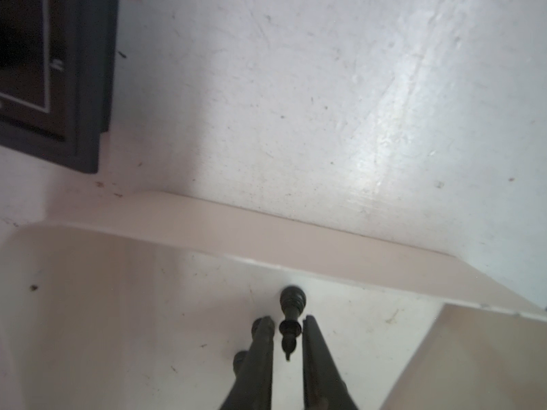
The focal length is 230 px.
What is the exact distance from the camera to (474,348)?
102 millimetres

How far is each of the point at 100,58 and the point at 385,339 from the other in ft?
0.533

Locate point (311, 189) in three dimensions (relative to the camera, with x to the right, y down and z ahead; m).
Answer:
(0.016, -0.006, 0.096)

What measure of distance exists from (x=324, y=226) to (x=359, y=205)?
1.7 cm

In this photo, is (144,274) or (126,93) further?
(144,274)

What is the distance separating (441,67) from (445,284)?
7.0cm

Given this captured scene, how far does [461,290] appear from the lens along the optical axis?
6.9 centimetres

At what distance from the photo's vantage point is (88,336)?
0.356 ft

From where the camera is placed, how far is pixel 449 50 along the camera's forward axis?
75 mm

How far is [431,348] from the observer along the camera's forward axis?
120mm

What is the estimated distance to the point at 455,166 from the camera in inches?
3.52

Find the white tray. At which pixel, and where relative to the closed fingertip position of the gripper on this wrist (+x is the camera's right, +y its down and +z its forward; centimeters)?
[203, 227], offset (-2.6, -4.3, -2.1)

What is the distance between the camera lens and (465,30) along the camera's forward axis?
0.240ft

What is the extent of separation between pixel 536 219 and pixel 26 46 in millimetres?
192

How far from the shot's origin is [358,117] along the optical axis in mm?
85

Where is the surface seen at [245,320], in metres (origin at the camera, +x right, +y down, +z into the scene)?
(-0.014, 0.056, 0.121)

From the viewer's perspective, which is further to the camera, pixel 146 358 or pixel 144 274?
pixel 146 358

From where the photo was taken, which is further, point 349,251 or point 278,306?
point 278,306
